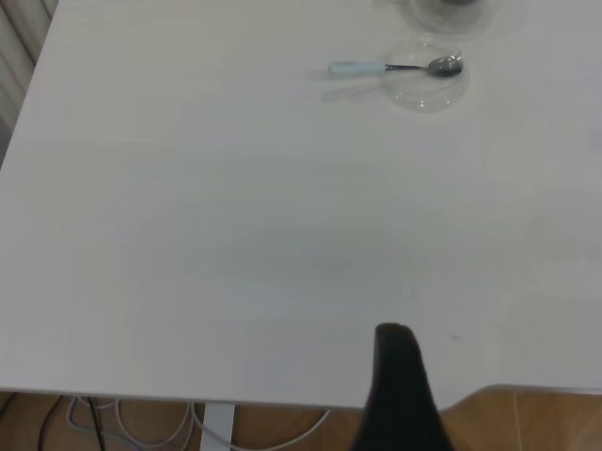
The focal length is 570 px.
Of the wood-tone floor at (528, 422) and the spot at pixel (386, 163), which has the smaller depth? the spot at pixel (386, 163)
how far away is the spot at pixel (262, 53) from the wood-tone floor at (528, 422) 0.966 m
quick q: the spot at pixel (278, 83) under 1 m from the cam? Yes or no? yes
